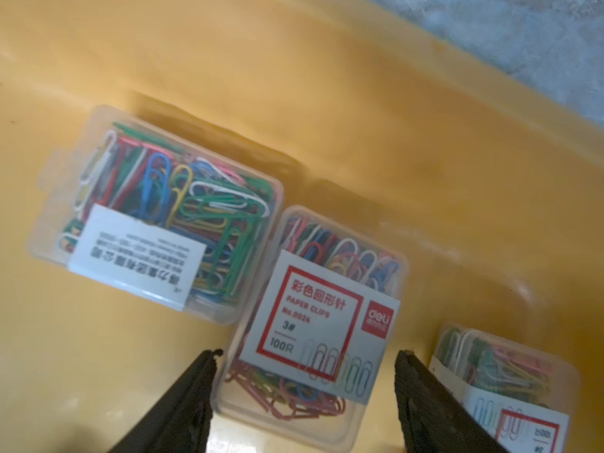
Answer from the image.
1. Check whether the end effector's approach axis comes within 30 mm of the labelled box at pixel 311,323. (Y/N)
Y.
